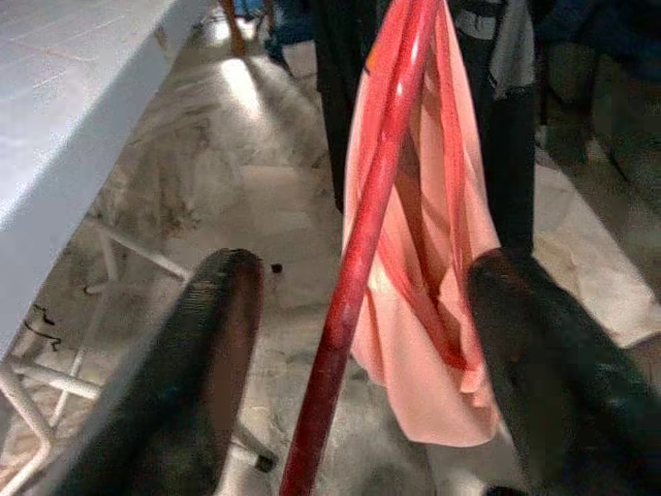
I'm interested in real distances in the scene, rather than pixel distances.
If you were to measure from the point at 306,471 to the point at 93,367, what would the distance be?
111.3 cm

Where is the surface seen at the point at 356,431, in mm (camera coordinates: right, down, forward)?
(47, 358, 817)

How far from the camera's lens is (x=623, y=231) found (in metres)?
1.020

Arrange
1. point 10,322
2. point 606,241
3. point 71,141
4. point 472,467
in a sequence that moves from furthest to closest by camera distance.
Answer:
1. point 606,241
2. point 472,467
3. point 71,141
4. point 10,322

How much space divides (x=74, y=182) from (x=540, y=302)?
293 mm

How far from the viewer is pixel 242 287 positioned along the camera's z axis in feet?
0.268

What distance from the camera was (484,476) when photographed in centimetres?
73.0

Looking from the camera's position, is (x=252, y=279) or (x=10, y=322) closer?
(x=252, y=279)

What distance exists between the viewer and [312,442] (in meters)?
0.090

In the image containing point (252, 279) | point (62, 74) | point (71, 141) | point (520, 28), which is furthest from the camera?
point (520, 28)

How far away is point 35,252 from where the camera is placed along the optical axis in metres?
0.235

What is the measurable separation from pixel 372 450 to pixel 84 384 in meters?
0.519

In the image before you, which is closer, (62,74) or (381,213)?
(381,213)

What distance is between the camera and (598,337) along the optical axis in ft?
0.204

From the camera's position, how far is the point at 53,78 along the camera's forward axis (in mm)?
351

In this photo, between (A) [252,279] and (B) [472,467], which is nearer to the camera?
(A) [252,279]

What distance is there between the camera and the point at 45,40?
1.434 feet

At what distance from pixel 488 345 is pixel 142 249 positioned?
3.009 feet

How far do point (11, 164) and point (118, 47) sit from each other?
6.98 inches

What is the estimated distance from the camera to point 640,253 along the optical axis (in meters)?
0.972

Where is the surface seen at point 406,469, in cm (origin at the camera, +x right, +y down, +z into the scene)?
(13.5, 40.5, 76.1)

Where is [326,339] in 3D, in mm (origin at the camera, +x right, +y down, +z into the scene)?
(-1, 21, 97)
